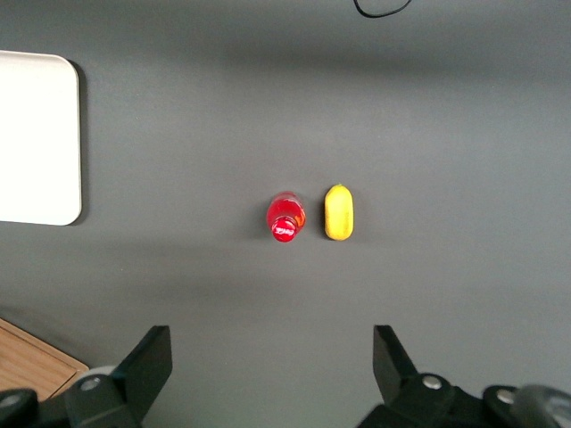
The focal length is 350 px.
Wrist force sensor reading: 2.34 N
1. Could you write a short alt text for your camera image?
A small red item and a yellow item rest on a grey surface above a robot's black gripper.
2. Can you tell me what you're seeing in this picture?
I see a small red bottle-shaped item and a yellow rounded item side by side on a plain grey surface, with part of a white rounded-corner object on the left, a wooden item at the lower left, and black gripper parts along the bottom edge.
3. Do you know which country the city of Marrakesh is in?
Marrakesh is in Morocco.
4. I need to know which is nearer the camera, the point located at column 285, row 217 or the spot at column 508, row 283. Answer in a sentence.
Comparing how far the point located at column 285, row 217 and the spot at column 508, row 283 are from the camera, the nearer is the point located at column 285, row 217.
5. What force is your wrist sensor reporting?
My wrist force sensor is reporting 2.34 N.
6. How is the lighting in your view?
The lighting is soft and rather dim, with gentle shadows beside the objects.
